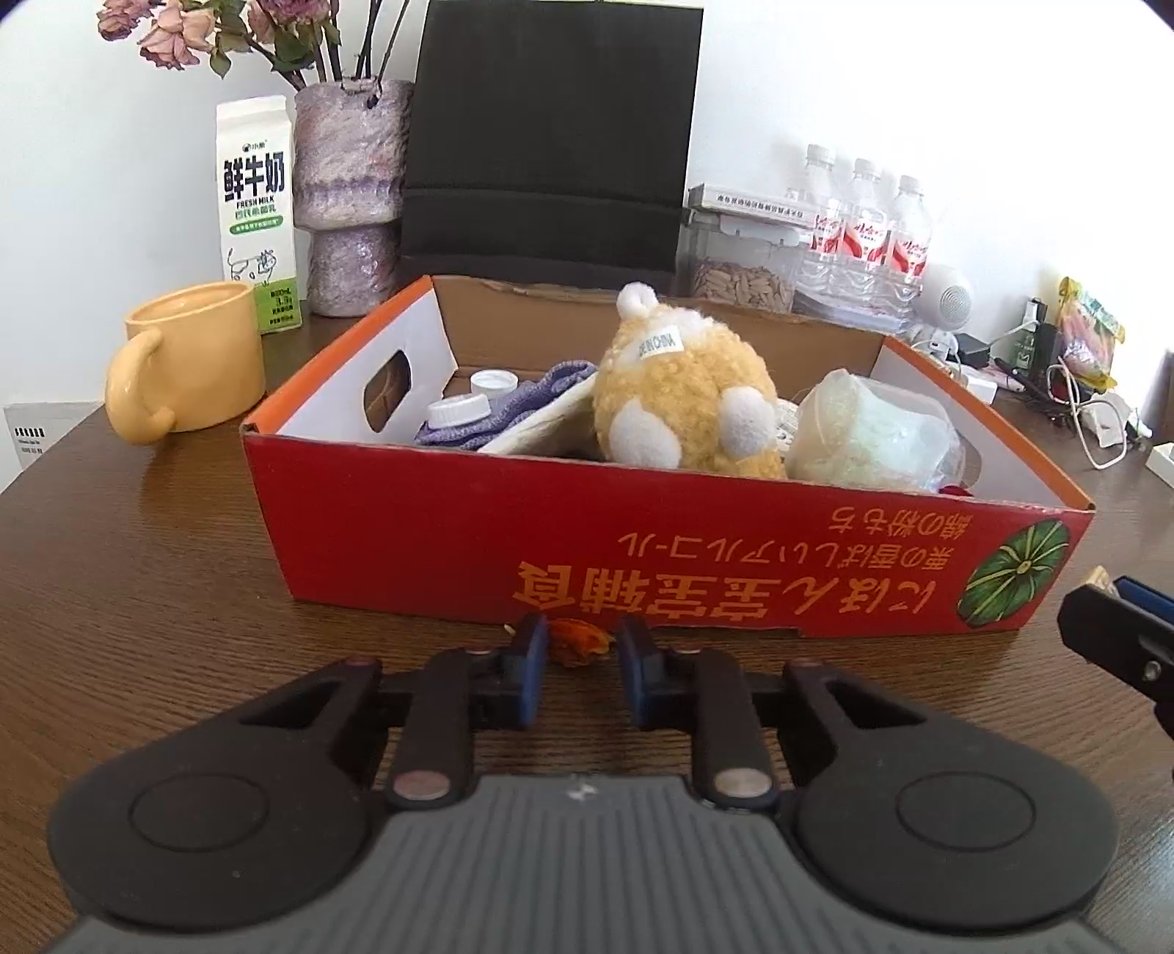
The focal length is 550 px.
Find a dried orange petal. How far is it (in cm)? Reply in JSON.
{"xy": [580, 637], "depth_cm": 17.0}
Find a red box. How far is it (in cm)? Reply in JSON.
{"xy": [661, 566], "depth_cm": 16.3}
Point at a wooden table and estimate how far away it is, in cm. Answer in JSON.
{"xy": [147, 588], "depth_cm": 17.2}
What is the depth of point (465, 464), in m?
0.142
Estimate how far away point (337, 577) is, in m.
0.171
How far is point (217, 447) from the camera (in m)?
0.267
